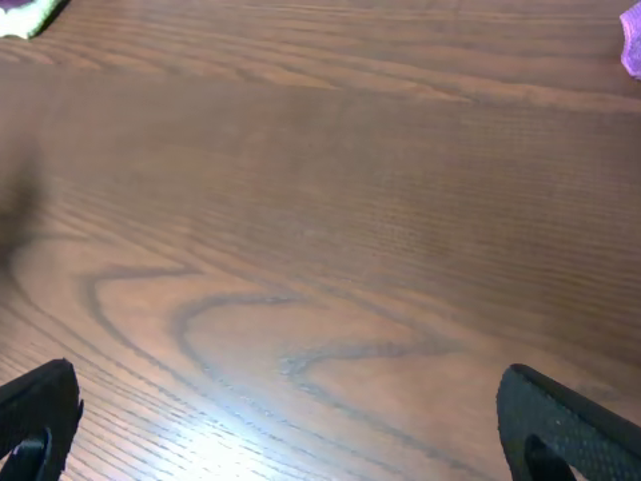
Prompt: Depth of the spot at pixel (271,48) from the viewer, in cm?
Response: ~39.4 centimeters

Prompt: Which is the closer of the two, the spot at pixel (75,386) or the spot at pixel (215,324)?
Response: the spot at pixel (75,386)

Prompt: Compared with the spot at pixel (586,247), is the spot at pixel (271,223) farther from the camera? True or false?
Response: true

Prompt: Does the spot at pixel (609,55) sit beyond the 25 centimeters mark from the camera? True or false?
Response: true

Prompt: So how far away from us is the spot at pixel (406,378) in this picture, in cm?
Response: ~27.3 centimeters

